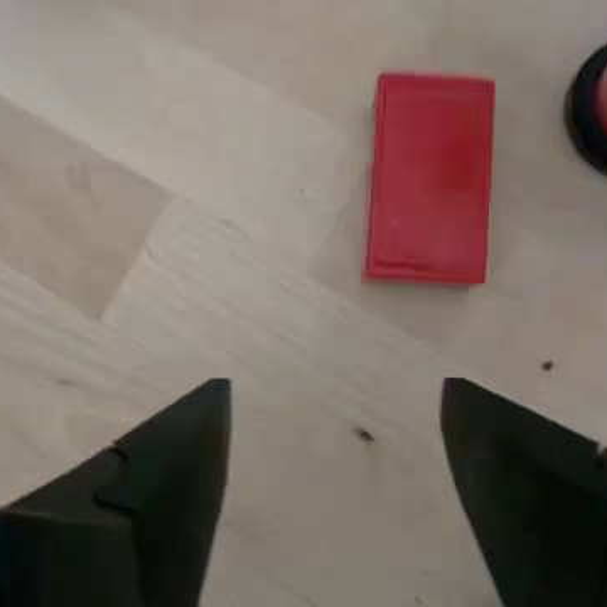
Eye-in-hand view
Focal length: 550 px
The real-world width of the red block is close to 3.5 cm.
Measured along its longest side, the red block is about 6.1 cm.
